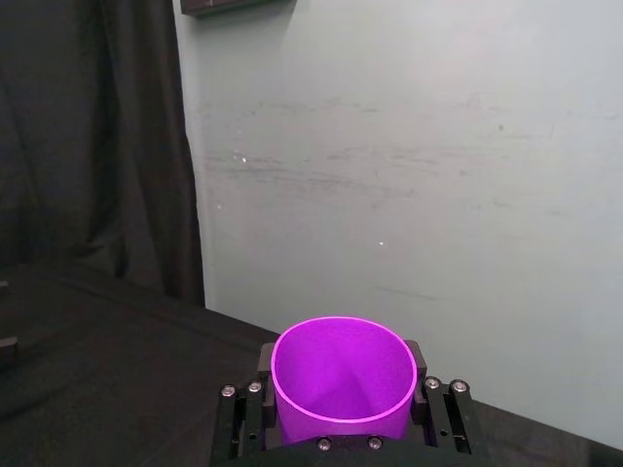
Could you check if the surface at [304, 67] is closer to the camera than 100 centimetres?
yes

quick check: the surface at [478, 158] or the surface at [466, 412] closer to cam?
surface at [466, 412]

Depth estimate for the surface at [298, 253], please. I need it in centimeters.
80.4

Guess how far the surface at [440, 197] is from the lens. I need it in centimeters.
62.4

